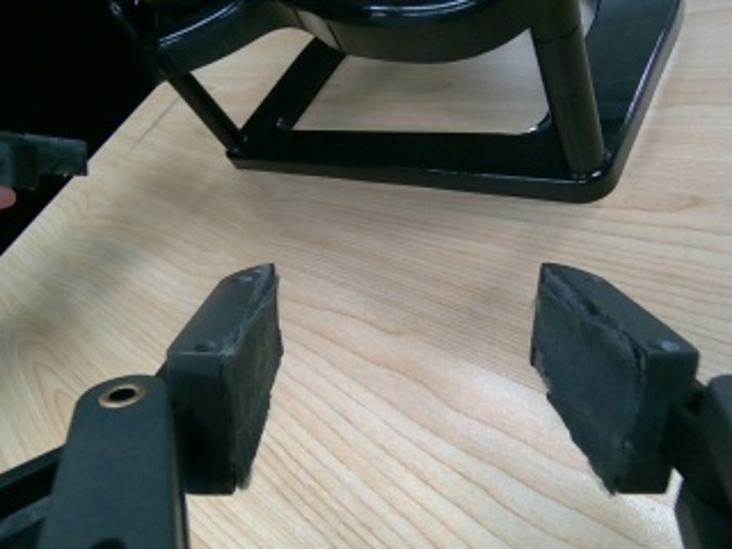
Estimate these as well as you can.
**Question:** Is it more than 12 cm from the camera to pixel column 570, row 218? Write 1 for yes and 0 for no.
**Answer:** 1

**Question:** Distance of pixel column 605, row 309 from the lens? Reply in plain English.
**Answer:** Pixel column 605, row 309 sits 8.0 cm from the camera.

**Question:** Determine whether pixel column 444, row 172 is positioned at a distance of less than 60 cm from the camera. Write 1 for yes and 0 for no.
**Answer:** 1

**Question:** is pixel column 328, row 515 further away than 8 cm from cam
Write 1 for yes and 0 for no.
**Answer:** 1

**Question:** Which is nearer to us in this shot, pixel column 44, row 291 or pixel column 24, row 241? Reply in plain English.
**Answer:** In this photo, of pixel column 44, row 291 and pixel column 24, row 241, the one closer to the camera is pixel column 44, row 291.

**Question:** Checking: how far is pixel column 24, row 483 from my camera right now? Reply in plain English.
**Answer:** Pixel column 24, row 483 is at a depth of 6.3 cm.

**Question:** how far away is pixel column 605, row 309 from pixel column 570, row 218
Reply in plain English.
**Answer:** Pixel column 605, row 309 lies at a distance from pixel column 570, row 218 of about 14.2 cm.

